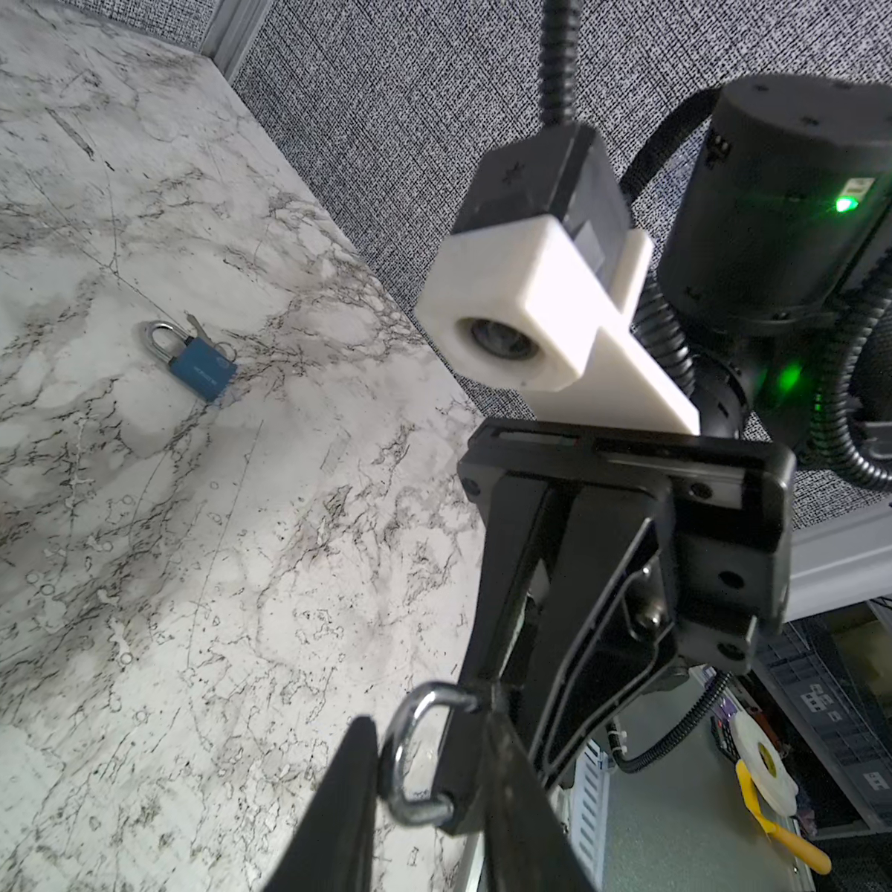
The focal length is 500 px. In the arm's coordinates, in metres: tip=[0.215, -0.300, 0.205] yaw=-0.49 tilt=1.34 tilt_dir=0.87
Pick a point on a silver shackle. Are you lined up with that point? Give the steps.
Silver shackle: at (395, 760)
Going straight down, the gripper lands at: (80, 885)
Gap right in the picture ≈ -0.009 m, ignoring height (the point only appears right of the landing spot because of the viewpoint)
Gap up in the picture ≈ -0.005 m, ignoring height (the point only appears above the landing spot because of the viewpoint)
Picture right, in the arm's axes = (cos(yaw), sin(yaw)) = (cos(-0.49), sin(-0.49)) = (0.882, -0.471)
Picture up, in the arm's axes = (-sin(yaw), cos(yaw)) = (0.471, 0.882)
Move = gap right × picture right + gap up × picture up = -0.009 × (0.882, -0.471) + (-0.005) × (0.471, 0.882) = (-0.010, 0.000) m
Target = tip + move = (0.215, -0.300) + (-0.010, 0.000) = (0.205, -0.300) m
Distance to move = √((-0.010)² + 0.000²) = 0.010 m
Lined up (within 0.02 m)? 0.010 < 0.02, so yes
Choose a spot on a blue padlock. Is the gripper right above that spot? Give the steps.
Blue padlock: at (200, 370)
Going straight down, the gripper lands at: (80, 885)
Gap right in the picture ≈ -0.046 m, ignoring height (the point only appears right of the landing spot because of the viewpoint)
Gap up in the picture ≈ 0.259 m
Picture right, in the arm's axes = (cos(yaw), sin(yaw)) = (cos(-0.49), sin(-0.49)) = (0.882, -0.471)
Picture up, in the arm's axes = (-sin(yaw), cos(yaw)) = (0.471, 0.882)
Move = gap right × picture right + gap up × picture up = -0.046 × (0.882, -0.471) + 0.259 × (0.471, 0.882) = (0.081, 0.250) m
Target = tip + move = (0.215, -0.300) + (0.081, 0.250) = (0.296, -0.050) m
Distance to move = √(0.081² + 0.250²) = 0.263 m
Lined up (within 0.02 m)? 0.263 ≥ 0.02, so no
